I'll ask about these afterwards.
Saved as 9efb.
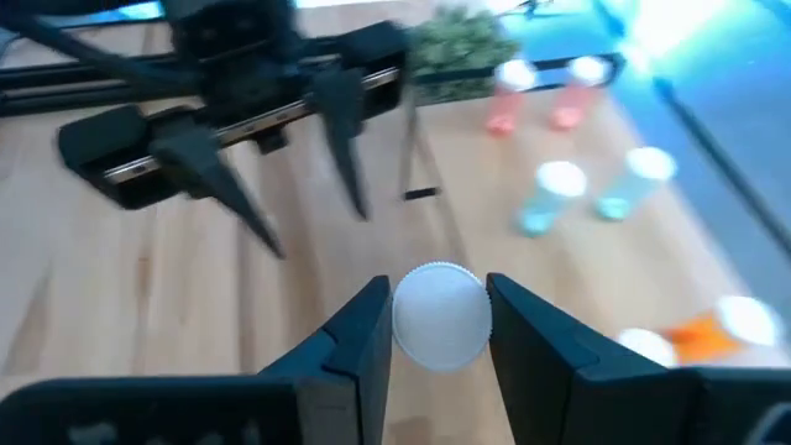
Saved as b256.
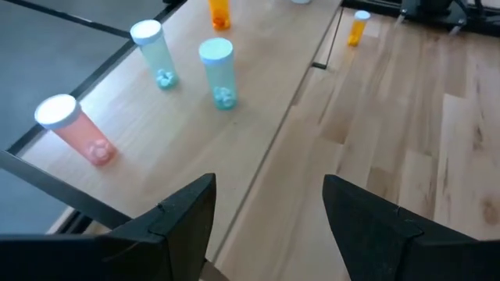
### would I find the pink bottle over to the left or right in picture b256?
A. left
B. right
A

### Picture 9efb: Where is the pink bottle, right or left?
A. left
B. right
B

